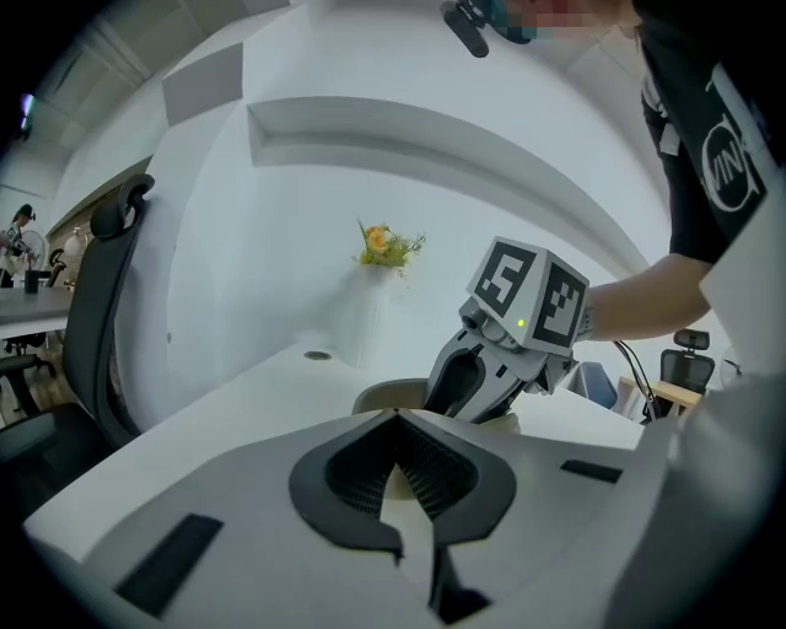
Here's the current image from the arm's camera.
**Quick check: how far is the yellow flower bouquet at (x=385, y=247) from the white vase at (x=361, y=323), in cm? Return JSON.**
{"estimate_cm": 17.3}

